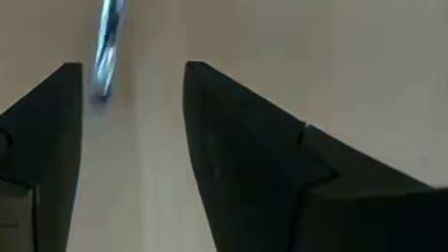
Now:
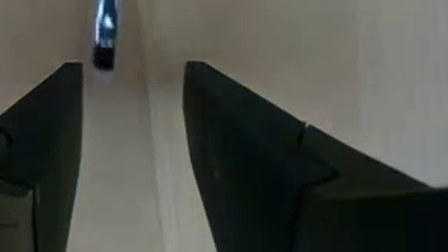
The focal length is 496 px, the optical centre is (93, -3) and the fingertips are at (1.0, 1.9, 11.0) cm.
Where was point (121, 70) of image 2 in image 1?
[116, 98]
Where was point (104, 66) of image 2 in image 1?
[103, 98]
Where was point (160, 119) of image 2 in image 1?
[149, 143]
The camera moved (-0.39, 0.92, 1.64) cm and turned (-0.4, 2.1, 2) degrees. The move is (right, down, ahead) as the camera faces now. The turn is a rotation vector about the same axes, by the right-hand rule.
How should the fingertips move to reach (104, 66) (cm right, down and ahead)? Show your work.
In image 1: (103, 98)
Lens distortion: small
With the camera's turn undone = (103, 98) rotated by (0.4, -2.1, -2) degrees = (88, 94)
Parallax in y = 94 - 66 = 28 px
Pixels from centre = 94 - (-3) = 97 px
Depth = (focal length * move down - pixels from centre * move ahead) / parallax = (496 * 0.92 - 97 * 1.64) / 28 = (456.32 - 159.08) / 28 = 297.24 / 28 = 10.6 cm
Right of the camera = (x - centre x) * depth / focal length = (104 - 93) * 10.6 / 496 = 0.2 cm
Down from the camera = (y - centre y) * depth / focal length = (66 - (-3)) * 10.6 / 496 = 1.5 cm
From the fingertips = (right, down, depth) - fingertips = (0.2, 1.5, 10.6) - (1.0, 1.9, 11.0) = (-0.8, -0.4, -0.4) cm
If I closed now, would that point be between the fingertips? yes
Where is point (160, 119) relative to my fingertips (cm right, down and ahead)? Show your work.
In image 1: (149, 143)
Lens distortion: small
With the camera's turn undone = (149, 143) rotated by (0.4, -2.1, -2) degrees = (136, 137)
Parallax in x = 136 - 160 = -24 px
Pixels from centre = 136 - 93 = 43 px
Depth = (focal length * move right - pixels from centre * move ahead) / parallax = (496 * (-0.39) - 43 * 1.64) / (-24) = (-193.44 - 70.52) / (-24) = -263.96 / (-24) = 11.0 cm
Right of the camera = (x - centre x) * depth / focal length = (160 - 93) * 11.0 / 496 = 1.5 cm
Down from the camera = (y - centre y) * depth / focal length = (119 - (-3)) * 11.0 / 496 = 2.7 cm
From the fingertips = (right, down, depth) - fingertips = (1.5, 2.7, 11.0) - (1.0, 1.9, 11.0) = (0.5, 0.8, 0.0) cm
If I closed now, would that point be between the fingertips? yes
